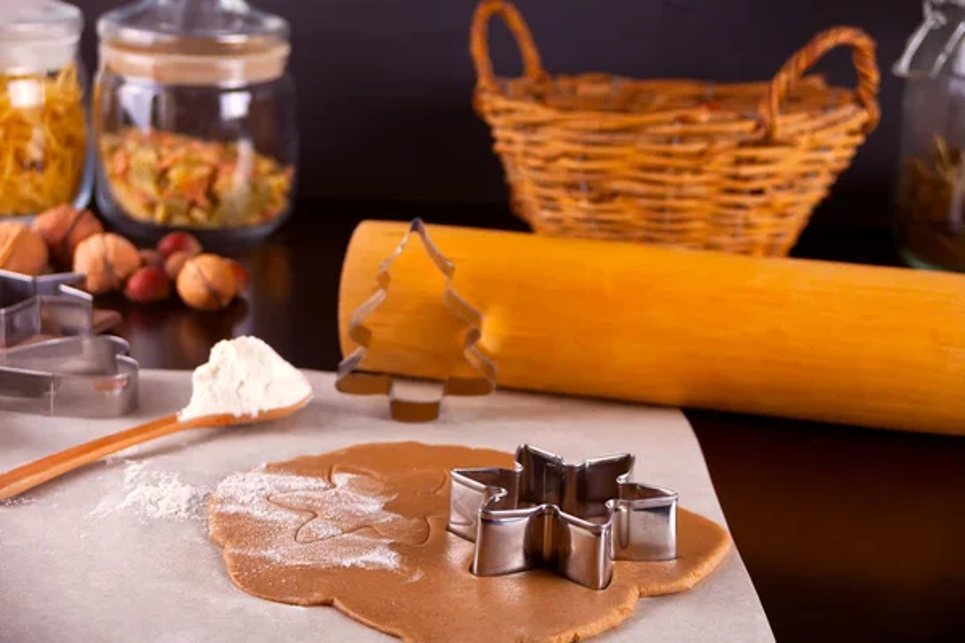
the metal cookie cutter seen at x=562, y=516 long side ... 7.3 cm
the pile of flour seen at x=245, y=381 z-depth ... 73.0 cm
